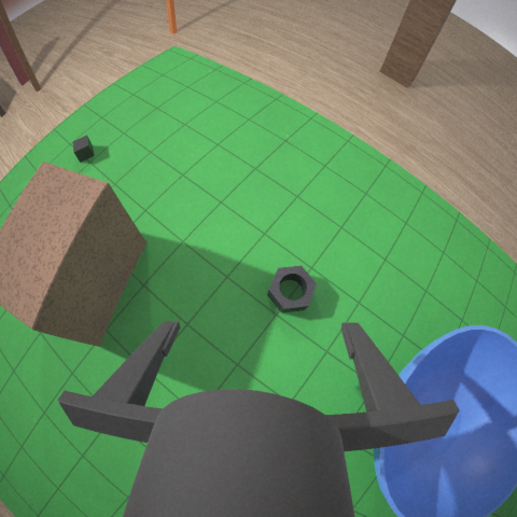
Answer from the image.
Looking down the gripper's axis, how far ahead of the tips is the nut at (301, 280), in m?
0.099 m
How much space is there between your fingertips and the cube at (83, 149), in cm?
26.7 cm
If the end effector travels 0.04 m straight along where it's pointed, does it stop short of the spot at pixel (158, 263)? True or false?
true
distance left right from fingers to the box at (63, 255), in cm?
left by 11.2 cm
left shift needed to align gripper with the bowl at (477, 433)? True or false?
false
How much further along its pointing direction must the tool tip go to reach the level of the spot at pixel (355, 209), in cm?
16.2 cm
